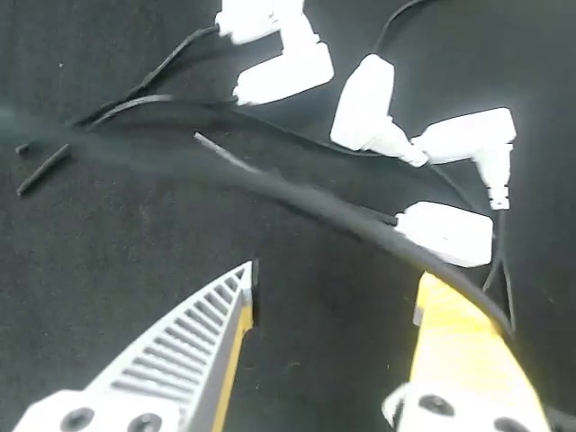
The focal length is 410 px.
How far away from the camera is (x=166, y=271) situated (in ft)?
0.701

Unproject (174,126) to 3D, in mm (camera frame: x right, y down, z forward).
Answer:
(-59, -48, 230)

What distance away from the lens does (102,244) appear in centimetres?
20.9

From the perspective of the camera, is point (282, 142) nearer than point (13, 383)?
No

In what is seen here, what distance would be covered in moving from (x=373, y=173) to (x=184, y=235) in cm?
12.0

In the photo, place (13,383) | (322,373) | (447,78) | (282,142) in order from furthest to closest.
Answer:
(447,78) > (282,142) > (322,373) > (13,383)

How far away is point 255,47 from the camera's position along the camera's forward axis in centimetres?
25.2

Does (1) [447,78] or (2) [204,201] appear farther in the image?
(1) [447,78]

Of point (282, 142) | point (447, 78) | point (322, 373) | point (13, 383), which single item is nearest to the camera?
point (13, 383)

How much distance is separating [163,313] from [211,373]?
0.433 feet

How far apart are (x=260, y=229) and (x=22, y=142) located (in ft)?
0.430

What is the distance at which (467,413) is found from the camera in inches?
2.74

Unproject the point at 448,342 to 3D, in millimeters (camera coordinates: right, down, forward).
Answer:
(38, 29, 92)

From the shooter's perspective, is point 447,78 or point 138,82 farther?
point 447,78

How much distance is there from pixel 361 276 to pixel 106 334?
13.9 centimetres

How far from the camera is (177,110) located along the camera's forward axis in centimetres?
23.3

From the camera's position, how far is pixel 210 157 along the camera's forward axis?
0.232 m

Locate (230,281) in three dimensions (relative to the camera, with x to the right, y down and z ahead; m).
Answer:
(-0.014, 0.020, 0.118)

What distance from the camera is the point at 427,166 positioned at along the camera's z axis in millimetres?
260

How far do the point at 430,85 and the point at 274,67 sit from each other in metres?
0.119

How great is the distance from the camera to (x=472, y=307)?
10.6 centimetres

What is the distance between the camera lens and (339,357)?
225 millimetres
